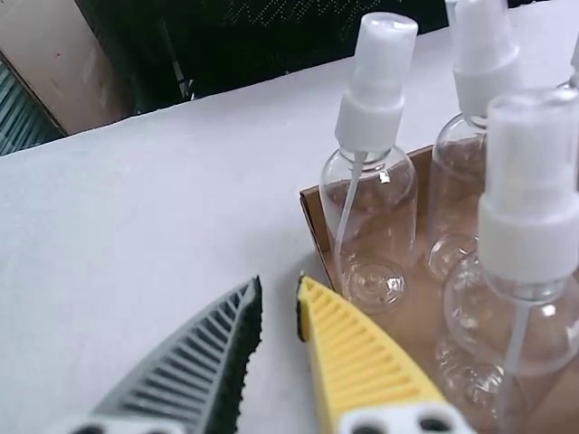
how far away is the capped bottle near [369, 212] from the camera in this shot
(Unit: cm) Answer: 16.5 cm.
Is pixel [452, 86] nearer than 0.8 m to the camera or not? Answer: Yes.
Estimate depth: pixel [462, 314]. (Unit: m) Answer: 0.121 m.
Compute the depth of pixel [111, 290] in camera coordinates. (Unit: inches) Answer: 10.7 in.
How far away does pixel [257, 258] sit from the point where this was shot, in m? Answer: 0.263 m.
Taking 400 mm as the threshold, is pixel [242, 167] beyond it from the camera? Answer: No.
